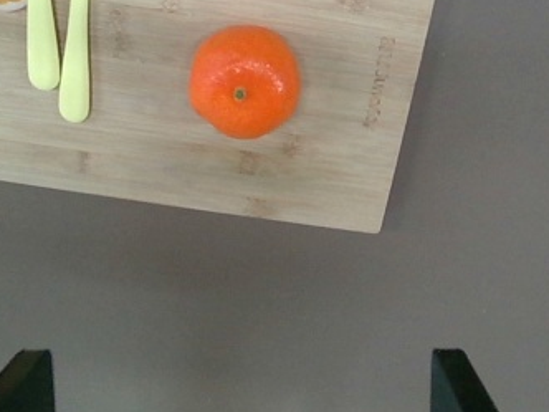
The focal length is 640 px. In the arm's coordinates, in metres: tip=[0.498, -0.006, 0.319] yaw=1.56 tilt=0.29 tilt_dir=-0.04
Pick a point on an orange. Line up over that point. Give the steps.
Orange: pixel (245, 80)
Spot straight below the gripper: (269, 70)
Error right in the image ~ -0.015 m
Error up in the image ~ -0.005 m
Image right, in the arm's axes = (cos(yaw), sin(yaw)) = (cos(1.56), sin(1.56)) = (0.011, 1.000)
Image up, in the arm's axes = (-sin(yaw), cos(yaw)) = (-1.000, 0.011)
Move = error right * image right + error up * image up = -0.015 * (0.011, 1.000) + (-0.005) * (-1.000, 0.011) = (0.005, -0.015) m
Target = tip + move = (0.498, -0.006) + (0.005, -0.015) = (0.503, -0.021) m
Length of the move = sqrt(0.005**2 + (-0.015)**2) = 0.016 m
Already lined up (within 0.02 m)? 0.016 < 0.02, so yes
